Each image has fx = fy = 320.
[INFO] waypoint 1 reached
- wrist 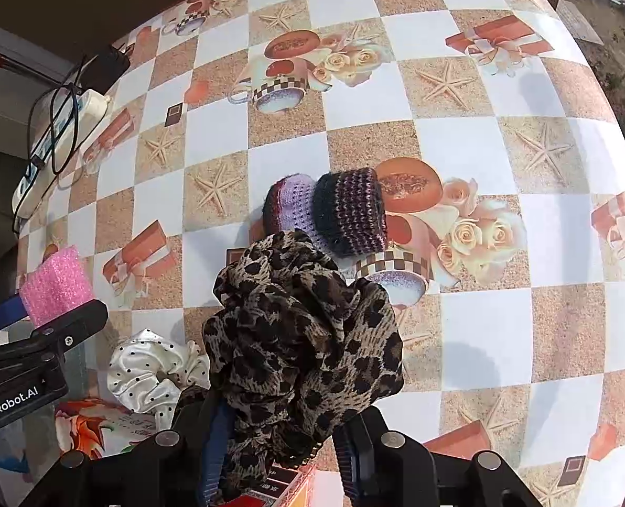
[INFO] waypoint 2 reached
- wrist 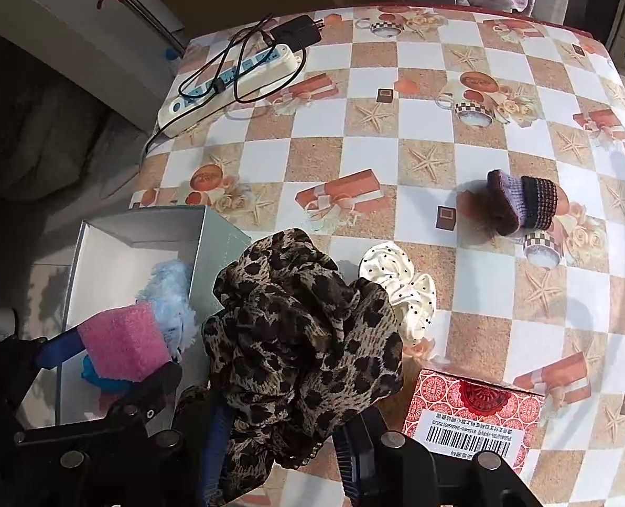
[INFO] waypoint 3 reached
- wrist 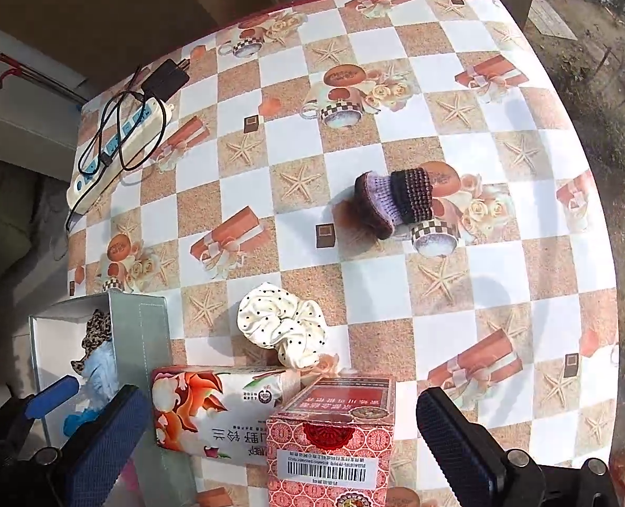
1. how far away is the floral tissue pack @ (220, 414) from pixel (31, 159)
135.5 cm
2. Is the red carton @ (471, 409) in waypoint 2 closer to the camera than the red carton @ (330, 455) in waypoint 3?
yes
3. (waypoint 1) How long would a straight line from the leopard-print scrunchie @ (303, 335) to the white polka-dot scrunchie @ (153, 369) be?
16.2 cm
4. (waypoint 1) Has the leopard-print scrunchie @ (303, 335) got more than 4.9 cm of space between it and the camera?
yes
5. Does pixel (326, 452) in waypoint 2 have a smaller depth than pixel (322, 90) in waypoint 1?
no
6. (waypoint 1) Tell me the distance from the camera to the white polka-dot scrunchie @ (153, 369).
19.1 cm
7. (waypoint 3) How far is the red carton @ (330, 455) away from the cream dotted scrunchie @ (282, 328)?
13.3 cm
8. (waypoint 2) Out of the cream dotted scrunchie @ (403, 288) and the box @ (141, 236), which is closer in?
the cream dotted scrunchie
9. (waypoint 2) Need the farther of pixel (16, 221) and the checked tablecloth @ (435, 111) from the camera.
pixel (16, 221)
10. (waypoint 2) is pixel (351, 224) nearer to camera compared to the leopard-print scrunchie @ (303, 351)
no
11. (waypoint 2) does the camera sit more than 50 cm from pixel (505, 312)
no
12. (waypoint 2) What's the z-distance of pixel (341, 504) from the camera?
25.6 cm
